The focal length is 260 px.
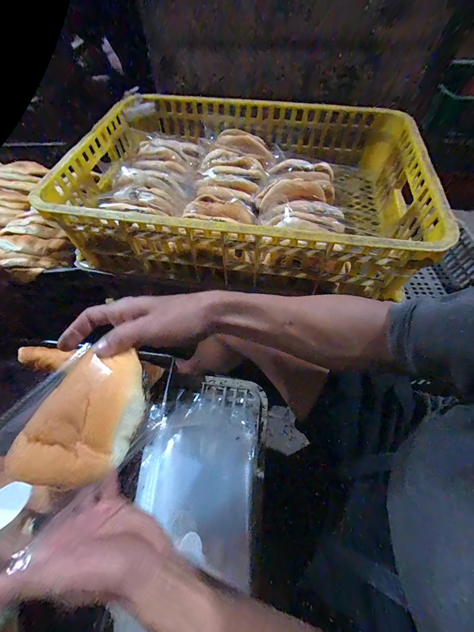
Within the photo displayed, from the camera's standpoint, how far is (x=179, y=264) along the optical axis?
0.42m

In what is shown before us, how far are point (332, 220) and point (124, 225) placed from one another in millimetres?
341

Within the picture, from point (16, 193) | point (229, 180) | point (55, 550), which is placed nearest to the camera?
point (55, 550)

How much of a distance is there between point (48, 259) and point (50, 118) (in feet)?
2.40

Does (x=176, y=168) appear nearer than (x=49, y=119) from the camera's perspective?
Yes

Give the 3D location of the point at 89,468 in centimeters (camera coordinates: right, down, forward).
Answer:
(-11.1, 11.5, 19.6)

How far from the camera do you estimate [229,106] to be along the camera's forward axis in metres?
0.55

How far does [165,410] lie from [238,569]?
0.773 ft

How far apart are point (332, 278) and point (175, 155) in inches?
16.81

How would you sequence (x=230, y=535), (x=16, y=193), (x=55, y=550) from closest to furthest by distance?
1. (x=55, y=550)
2. (x=230, y=535)
3. (x=16, y=193)

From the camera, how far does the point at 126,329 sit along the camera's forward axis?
0.24 metres

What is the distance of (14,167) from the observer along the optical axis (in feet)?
2.42

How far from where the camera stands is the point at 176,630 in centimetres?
19.1

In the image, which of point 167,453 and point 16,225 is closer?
point 167,453

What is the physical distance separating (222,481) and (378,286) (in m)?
0.39

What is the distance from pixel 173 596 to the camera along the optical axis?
20.3 cm

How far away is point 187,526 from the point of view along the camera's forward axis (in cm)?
35.6

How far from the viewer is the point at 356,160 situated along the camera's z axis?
60.6 cm

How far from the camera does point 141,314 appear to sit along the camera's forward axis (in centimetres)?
24.6

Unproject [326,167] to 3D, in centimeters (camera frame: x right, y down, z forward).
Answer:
(17.3, -28.6, 50.1)

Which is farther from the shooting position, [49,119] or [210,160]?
[49,119]

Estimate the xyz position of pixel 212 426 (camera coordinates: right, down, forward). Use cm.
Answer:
(-4.4, 19.9, 47.0)

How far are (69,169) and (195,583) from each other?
58.7cm
